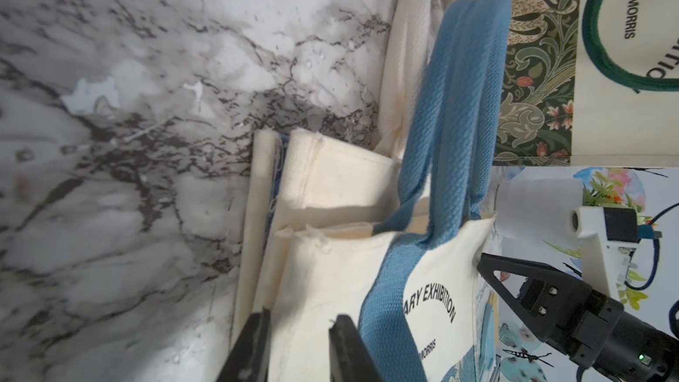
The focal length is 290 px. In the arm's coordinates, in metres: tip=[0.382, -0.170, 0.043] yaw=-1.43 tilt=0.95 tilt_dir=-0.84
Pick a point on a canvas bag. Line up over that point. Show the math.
Canvas bag: at (378, 273)
Going straight down, the gripper lands at: (285, 319)
Error right in the image ≈ 0.057 m
Error up in the image ≈ 0.001 m
Image right, in the arm's axes = (cos(yaw), sin(yaw)) = (cos(-1.43), sin(-1.43)) = (0.140, -0.990)
Image up, in the arm's axes = (-sin(yaw), cos(yaw)) = (0.990, 0.140)
Move = error right * image right + error up * image up = 0.057 * (0.140, -0.990) + 0.001 * (0.990, 0.140) = (0.009, -0.056) m
New position = tip + move = (0.382, -0.170) + (0.009, -0.056) = (0.391, -0.226) m
Length of the move = sqrt(0.009^2 + (-0.056)^2) = 0.057 m
Lined up to begin with (within 0.02 m)? 0.057 >= 0.02, so no
